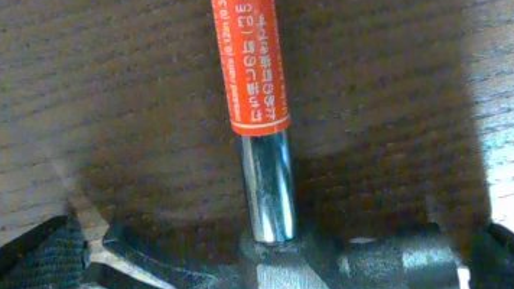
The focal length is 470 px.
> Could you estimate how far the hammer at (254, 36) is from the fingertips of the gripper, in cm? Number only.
4.6
